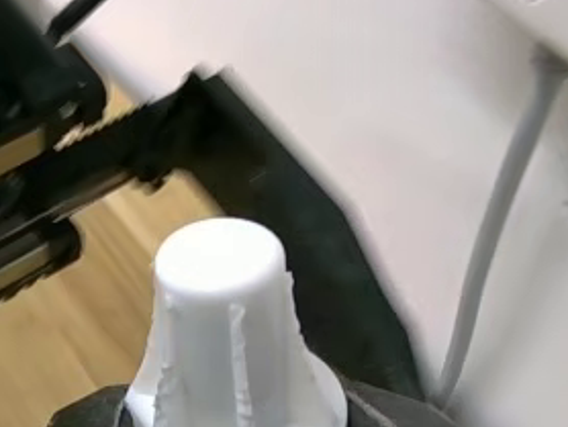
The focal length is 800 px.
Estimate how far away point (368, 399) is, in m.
0.092
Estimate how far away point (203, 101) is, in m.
0.151
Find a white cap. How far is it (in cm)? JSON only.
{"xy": [238, 409], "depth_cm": 8.1}
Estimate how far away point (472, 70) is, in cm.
24.7
